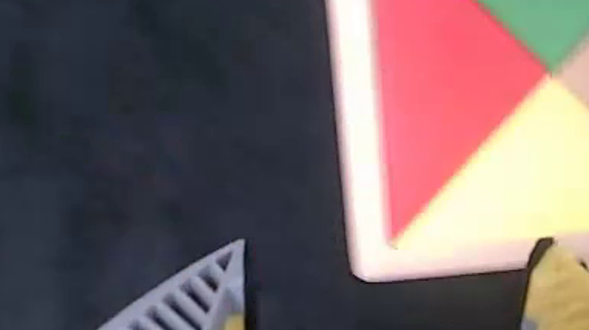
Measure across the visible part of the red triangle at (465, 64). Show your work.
Physical size ≈ 4.7 cm
Endpoints: (379, 71), (537, 60)
Size in pixels = √((537 − 379)² + (71 − 60)²) = 158 px
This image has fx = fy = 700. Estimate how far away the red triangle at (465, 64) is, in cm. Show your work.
Distance = focal length × physical size / size in pixels = 700 × 4.7 / 158 = 20.8 cm
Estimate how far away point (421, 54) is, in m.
0.205
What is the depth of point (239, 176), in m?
0.218
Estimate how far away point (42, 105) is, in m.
0.210
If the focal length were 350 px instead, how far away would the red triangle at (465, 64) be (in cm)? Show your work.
Distance = focal length × physical size / size in pixels = 350 × 4.7 / 158 = 10.4 cm
